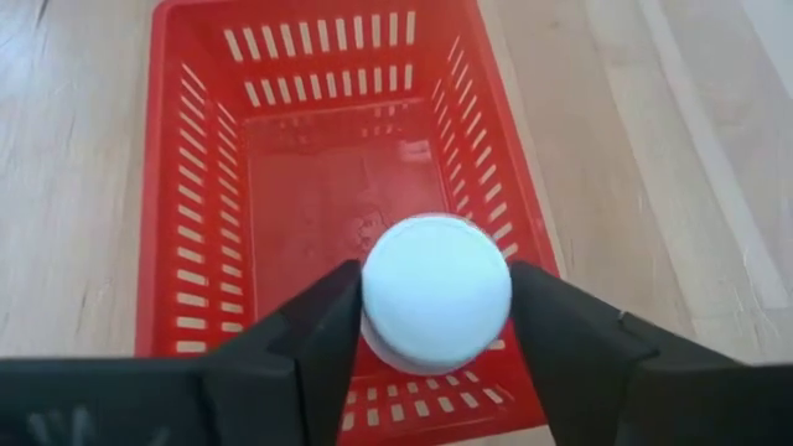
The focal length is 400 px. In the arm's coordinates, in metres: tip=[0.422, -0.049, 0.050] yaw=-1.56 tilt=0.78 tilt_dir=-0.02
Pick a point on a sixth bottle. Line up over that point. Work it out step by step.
Sixth bottle: at (436, 291)
Going straight down, the gripper lands at: (434, 290)
Error right in the picture ≈ -0.002 m
Error up in the picture ≈ -0.005 m
Picture right, in the arm's axes = (cos(yaw), sin(yaw)) = (cos(-1.56), sin(-1.56)) = (0.011, -1.000)
Picture up, in the arm's axes = (-sin(yaw), cos(yaw)) = (1.000, 0.011)
Move = error right × picture right + error up × picture up = -0.002 × (0.011, -1.000) + (-0.005) × (1.000, 0.011) = (-0.005, 0.002) m
Goal = tip + move = (0.422, -0.049) + (-0.005, 0.002) = (0.417, -0.047) m
Length of the move = √((-0.005)² + 0.002²) = 0.005 m
Lined up to begin with (within 0.02 m)? 0.005 < 0.02, so yes
